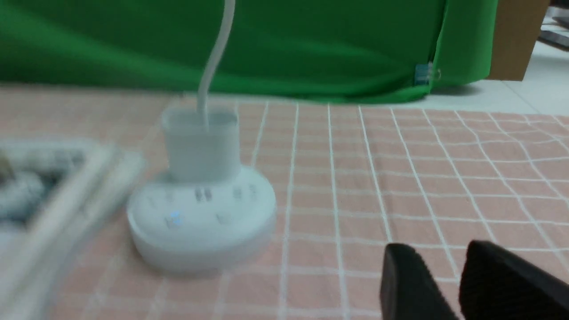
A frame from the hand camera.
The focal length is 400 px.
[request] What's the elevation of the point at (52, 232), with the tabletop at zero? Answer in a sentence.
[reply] Measured up from the tabletop, the point at (52, 232) is at 2.1 centimetres.
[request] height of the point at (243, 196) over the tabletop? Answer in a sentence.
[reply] Relative to the tabletop, the height of the point at (243, 196) is 3.0 centimetres.
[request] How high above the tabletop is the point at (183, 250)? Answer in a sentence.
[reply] The point at (183, 250) is 2.3 centimetres above the tabletop.
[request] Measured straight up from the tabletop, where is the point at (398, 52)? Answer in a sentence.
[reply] Measured up from the tabletop, the point at (398, 52) is at 6.7 centimetres.
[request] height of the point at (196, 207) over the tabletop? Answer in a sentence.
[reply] Measured up from the tabletop, the point at (196, 207) is at 2.9 centimetres.
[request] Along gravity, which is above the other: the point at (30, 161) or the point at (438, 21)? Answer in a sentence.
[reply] Of the point at (30, 161) and the point at (438, 21), the point at (438, 21) is higher.
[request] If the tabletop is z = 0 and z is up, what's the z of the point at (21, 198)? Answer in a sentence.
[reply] Measured up from the tabletop, the point at (21, 198) is at 3.6 centimetres.
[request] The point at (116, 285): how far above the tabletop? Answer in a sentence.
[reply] Relative to the tabletop, the height of the point at (116, 285) is 0.0 centimetres.
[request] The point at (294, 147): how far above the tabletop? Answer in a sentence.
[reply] Measured up from the tabletop, the point at (294, 147) is at 0.0 centimetres.
